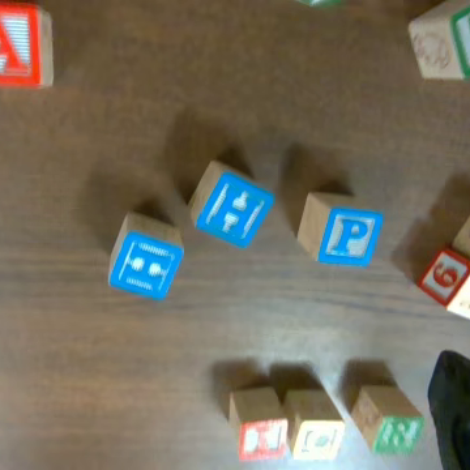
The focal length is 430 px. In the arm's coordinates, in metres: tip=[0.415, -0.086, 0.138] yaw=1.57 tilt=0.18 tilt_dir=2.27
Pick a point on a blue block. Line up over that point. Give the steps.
Blue block: at (353, 229)
Spot straight below the gripper: (157, 208)
Error right in the picture ~ 0.099 m
Error up in the picture ~ -0.006 m
Picture right, in the arm's axes = (cos(yaw), sin(yaw)) = (cos(1.57), sin(1.57)) = (0.001, 1.000)
Picture up, in the arm's axes = (-sin(yaw), cos(yaw)) = (-1.000, 0.001)
Move = error right * picture right + error up * picture up = 0.099 * (0.001, 1.000) + (-0.006) * (-1.000, 0.001) = (0.006, 0.099) m
New position = tip + move = (0.415, -0.086) + (0.006, 0.099) = (0.421, 0.013) m
Length of the move = sqrt(0.006**2 + 0.099**2) = 0.099 m
Lined up already (within 0.02 m)? 0.099 >= 0.02, so no
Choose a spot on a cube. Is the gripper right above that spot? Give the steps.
Cube: at (465, 37)
Spot straight below the gripper: (157, 208)
Error right in the picture ~ 0.139 m
Error up in the picture ~ 0.086 m
Picture right, in the arm's axes = (cos(yaw), sin(yaw)) = (cos(1.57), sin(1.57)) = (0.001, 1.000)
Picture up, in the arm's axes = (-sin(yaw), cos(yaw)) = (-1.000, 0.001)
Move = error right * picture right + error up * picture up = 0.139 * (0.001, 1.000) + 0.086 * (-1.000, 0.001) = (-0.086, 0.139) m
New position = tip + move = (0.415, -0.086) + (-0.086, 0.139) = (0.329, 0.053) m
Length of the move = sqrt((-0.086)**2 + 0.139**2) = 0.163 m
Lined up (within 0.02 m)? 0.163 >= 0.02, so no
